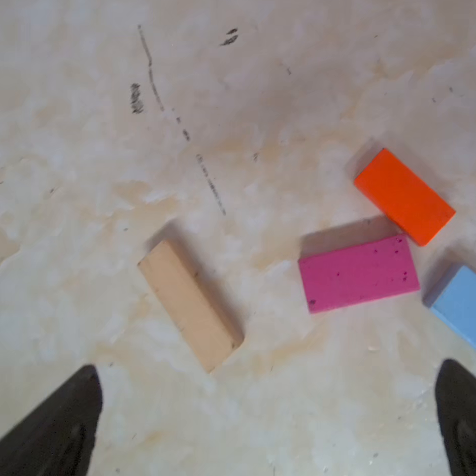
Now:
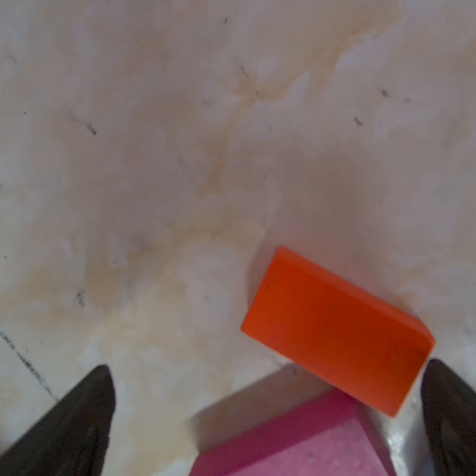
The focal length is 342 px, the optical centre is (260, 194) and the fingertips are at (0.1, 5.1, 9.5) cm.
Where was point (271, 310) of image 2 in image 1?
[373, 176]
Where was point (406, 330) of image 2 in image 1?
[442, 202]
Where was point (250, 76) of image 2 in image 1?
[382, 65]
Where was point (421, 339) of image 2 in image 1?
[449, 209]
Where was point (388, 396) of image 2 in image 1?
[426, 231]
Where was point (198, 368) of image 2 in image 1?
[313, 209]
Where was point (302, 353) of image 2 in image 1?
[383, 201]
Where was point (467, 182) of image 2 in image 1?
out of view
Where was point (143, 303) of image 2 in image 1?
[291, 167]
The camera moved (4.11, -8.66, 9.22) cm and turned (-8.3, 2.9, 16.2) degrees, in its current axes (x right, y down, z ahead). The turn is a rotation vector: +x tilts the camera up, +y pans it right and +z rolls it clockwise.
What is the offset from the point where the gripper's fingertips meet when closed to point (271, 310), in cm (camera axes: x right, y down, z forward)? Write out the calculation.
Match in image 1: (373, 176)
Lens distortion: small
Corrected for the turn = (373, 176) rotated by (8.3, -2.9, -16.2) degrees = (340, 98)
Disparity in y = 98 − 310 = -212 px
Pixels from centre = 98 − 194 = -96 px
Depth = (focal length × move down − pixels from centre × move ahead) / disparity = (342 × (-8.66) − (-96) × 9.22) / (-212) = (-2961.72 − (-885.12)) / (-212) = -2076.6 / (-212) = 9.8 cm
Right of the camera ≈ 0.3 cm
Down from the camera ≈ 3.1 cm
Offset = (right, down, depth) − fingertips = (0.3, 3.1, 9.8) − (0.1, 5.1, 9.5) = (0.2, -2.0, 0.3) cm
Is that point where the fingertips would close? maybe
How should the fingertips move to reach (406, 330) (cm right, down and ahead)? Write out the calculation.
Match in image 1: (442, 202)
Lens distortion: small
Corrected for the turn = (442, 202) rotated by (8.3, -2.9, -16.2) degrees = (412, 105)
Disparity in y = 105 − 330 = -225 px
Pixels from centre = 105 − 194 = -89 px
Depth = (focal length × move down − pixels from centre × move ahead) / disparity = (342 × (-8.66) − (-89) × 9.22) / (-225) = (-2961.72 − (-820.58)) / (-225) = -2141.14 / (-225) = 9.5 cm
Right of the camera ≈ 4.1 cm
Down from the camera ≈ 3.5 cm
Offset = (right, down, depth) − fingertips = (4.1, 3.5, 9.5) − (0.1, 5.1, 9.5) = (4.0, -1.6, 0.0) cm
Is that point where the fingertips would close? maybe
